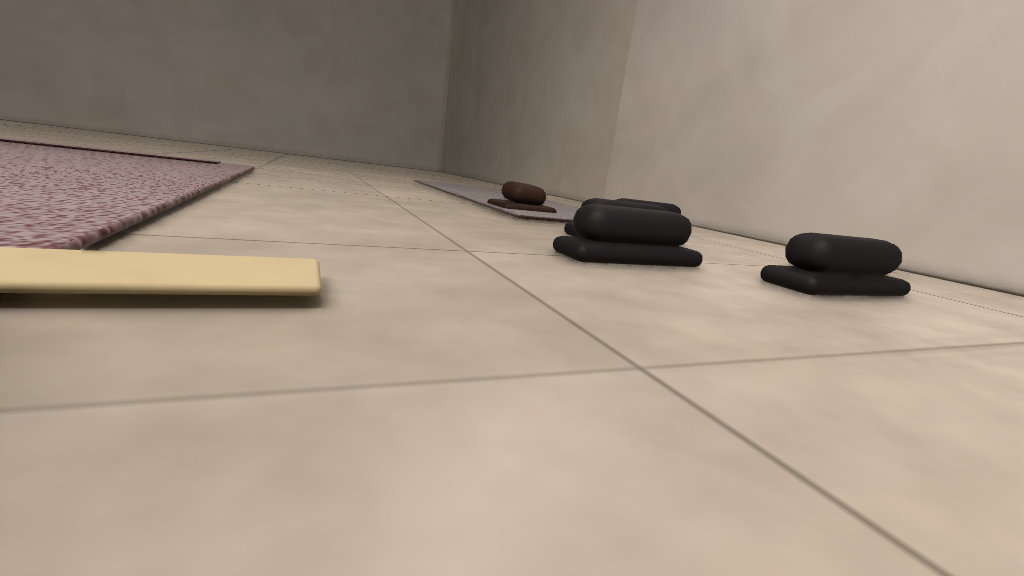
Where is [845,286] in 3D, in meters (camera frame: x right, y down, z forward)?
(0.510, -0.002, 0.714)

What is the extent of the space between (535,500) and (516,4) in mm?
4078

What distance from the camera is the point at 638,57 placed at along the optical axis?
2177 mm

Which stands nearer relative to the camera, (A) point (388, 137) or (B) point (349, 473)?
(B) point (349, 473)

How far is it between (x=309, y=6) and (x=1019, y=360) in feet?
18.402

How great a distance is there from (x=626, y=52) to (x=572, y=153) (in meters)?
0.627

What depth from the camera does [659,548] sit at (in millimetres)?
170

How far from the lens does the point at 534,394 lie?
0.906 ft

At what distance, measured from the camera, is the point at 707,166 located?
1.790 meters

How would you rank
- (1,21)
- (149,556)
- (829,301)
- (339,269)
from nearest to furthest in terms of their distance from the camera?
(149,556), (339,269), (829,301), (1,21)

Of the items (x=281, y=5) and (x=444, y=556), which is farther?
(x=281, y=5)

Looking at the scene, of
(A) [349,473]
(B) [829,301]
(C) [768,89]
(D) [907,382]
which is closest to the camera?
(A) [349,473]

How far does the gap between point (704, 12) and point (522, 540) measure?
2.152m

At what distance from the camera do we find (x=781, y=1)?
152.0 centimetres

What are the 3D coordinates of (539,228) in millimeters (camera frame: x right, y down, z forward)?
(66, -143, 1118)

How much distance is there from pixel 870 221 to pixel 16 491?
1.614 meters

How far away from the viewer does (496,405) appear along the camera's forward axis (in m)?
0.258

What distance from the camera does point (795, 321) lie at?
1.747 ft

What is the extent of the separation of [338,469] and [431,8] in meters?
5.788

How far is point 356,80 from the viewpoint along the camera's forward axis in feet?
16.192

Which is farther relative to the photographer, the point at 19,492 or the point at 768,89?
the point at 768,89

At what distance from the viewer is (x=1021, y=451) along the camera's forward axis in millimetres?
283

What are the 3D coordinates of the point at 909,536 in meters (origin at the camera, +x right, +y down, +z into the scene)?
(0.165, 0.103, 0.194)
